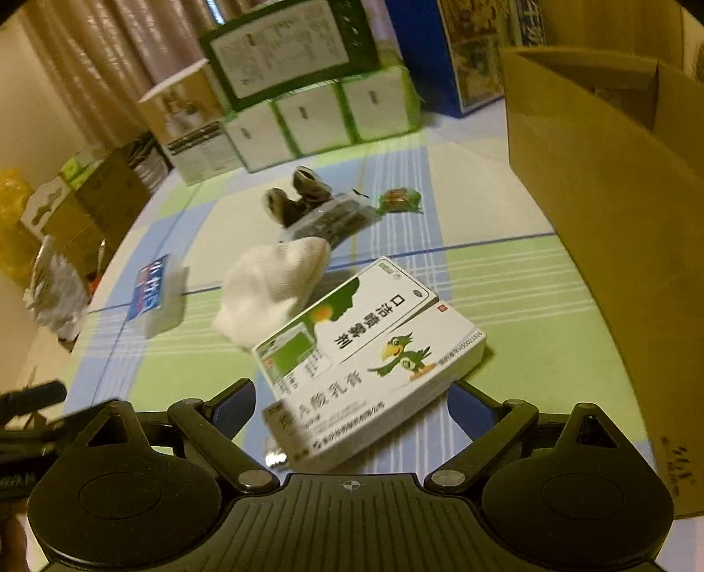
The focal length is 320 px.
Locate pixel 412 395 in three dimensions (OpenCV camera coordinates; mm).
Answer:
(31, 46, 161)

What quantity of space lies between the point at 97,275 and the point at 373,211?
1.08m

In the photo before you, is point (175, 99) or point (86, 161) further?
point (86, 161)

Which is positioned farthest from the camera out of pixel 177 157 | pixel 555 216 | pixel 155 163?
pixel 155 163

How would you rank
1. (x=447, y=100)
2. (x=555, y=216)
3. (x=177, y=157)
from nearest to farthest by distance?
(x=555, y=216) → (x=447, y=100) → (x=177, y=157)

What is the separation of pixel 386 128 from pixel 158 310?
1.122 ft

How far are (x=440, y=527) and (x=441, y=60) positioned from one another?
45.3 centimetres

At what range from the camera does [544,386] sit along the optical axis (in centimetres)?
16.8

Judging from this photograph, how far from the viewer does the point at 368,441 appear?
16.4 centimetres

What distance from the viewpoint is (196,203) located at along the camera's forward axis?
44.7 centimetres

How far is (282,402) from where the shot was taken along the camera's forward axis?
16.9cm

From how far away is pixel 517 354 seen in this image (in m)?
0.19

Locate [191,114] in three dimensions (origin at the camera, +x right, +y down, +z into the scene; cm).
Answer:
(-23.6, -28.2, 38.7)

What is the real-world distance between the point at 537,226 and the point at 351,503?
10.42 inches

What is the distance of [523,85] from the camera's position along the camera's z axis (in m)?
0.19

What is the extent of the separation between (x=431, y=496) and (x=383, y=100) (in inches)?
16.21

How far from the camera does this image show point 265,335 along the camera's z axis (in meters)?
0.23

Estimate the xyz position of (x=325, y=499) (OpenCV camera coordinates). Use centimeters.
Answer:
(-0.5, 3.5, 5.3)

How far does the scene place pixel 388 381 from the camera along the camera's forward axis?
16.5cm

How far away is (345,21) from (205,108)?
237 millimetres

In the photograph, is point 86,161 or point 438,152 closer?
point 438,152

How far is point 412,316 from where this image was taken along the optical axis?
192 mm

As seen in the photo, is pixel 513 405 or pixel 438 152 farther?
pixel 438 152
